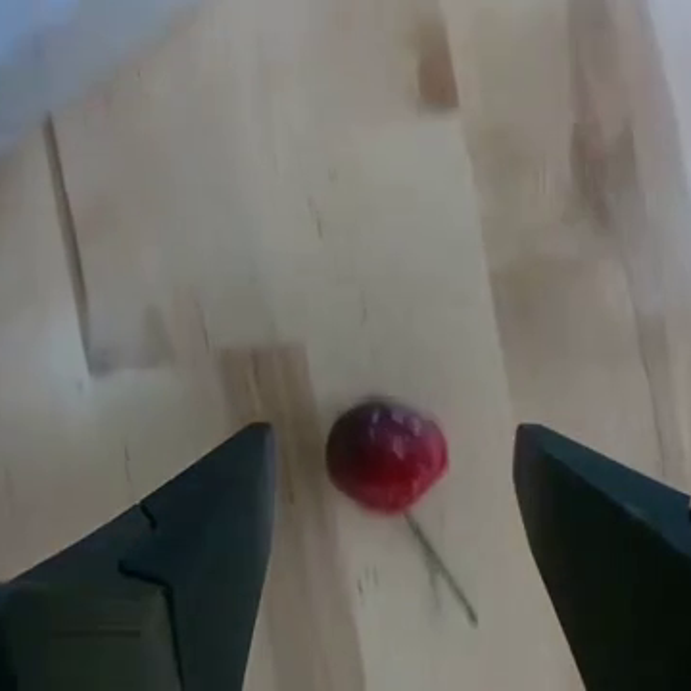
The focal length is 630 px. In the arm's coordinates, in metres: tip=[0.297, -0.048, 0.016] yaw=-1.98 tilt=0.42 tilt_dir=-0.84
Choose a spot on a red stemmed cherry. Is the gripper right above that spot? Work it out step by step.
Red stemmed cherry: at (386, 461)
Spot straight below the gripper: (387, 438)
Offset right in the picture ≈ 0.000 m
Offset up in the picture ≈ -0.004 m
Picture right, in the arm's axes = (cos(yaw), sin(yaw)) = (cos(-1.98), sin(-1.98)) = (-0.398, -0.917)
Picture up, in the arm's axes = (-sin(yaw), cos(yaw)) = (0.917, -0.398)
Move = offset right × picture right + offset up × picture up = 0.000 × (-0.398, -0.917) + (-0.004) × (0.917, -0.398) = (-0.004, 0.002) m
Goal = tip + move = (0.297, -0.048) + (-0.004, 0.002) = (0.293, -0.046) m
Distance to move = √((-0.004)² + 0.002²) = 0.004 m
Lined up (within 0.02 m)? 0.004 < 0.02, so yes
